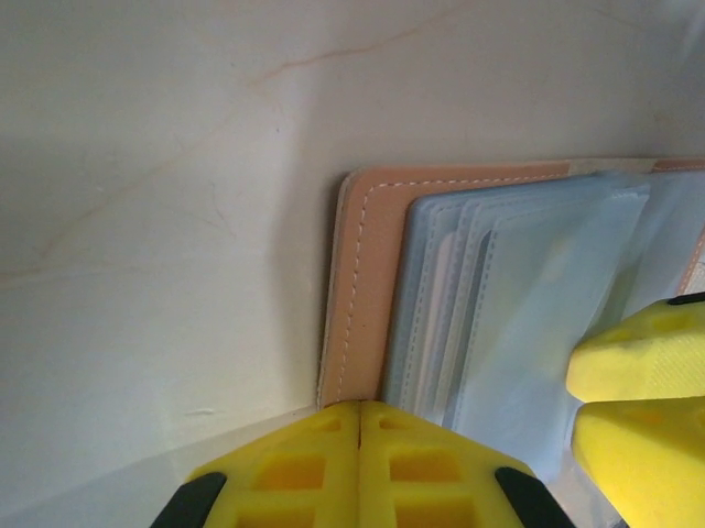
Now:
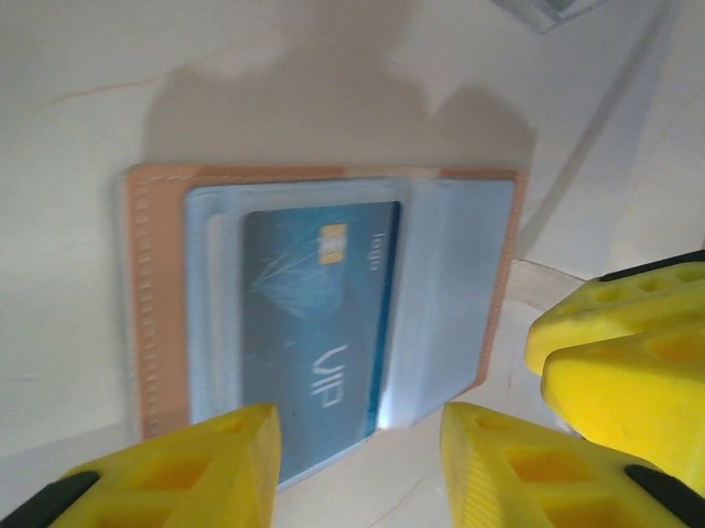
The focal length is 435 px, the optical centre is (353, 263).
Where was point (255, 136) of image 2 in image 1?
[491, 127]
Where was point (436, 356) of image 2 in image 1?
hidden
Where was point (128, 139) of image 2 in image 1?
[361, 132]
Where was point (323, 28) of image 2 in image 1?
out of view
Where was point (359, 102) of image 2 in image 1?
[603, 79]
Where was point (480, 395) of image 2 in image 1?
hidden
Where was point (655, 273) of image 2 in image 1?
out of view
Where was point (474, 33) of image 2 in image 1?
out of view
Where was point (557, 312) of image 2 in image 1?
moved
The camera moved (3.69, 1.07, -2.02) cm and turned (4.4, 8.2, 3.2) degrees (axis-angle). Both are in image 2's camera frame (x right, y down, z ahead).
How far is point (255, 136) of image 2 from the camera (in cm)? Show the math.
Same point in image 1: (491, 127)
Lens distortion: small
With the camera's turn undone = (491, 127) rotated by (-4.4, -8.2, -3.2) degrees = (417, 161)
Disparity in x = 417 − 255 = 162 px
Pixels from centre = 417 − 353 = 64 px
Depth = (focal length × move right − pixels from centre × move ahead) ÷ disparity = (435 × 3.69 − 64 × (-2.02)) ÷ 162 = (1605.15 − (-129.28)) ÷ 162 = 1734.43 ÷ 162 = 10.7 cm
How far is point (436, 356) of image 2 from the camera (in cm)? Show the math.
Same point in image 1: hidden, so can't triangulate
Depth ≈ 17.7 cm
